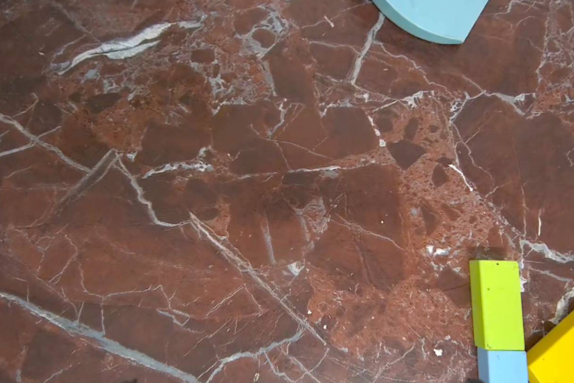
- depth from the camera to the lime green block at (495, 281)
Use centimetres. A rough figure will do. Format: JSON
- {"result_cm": 24}
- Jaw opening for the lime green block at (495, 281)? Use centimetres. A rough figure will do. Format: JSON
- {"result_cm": 3}
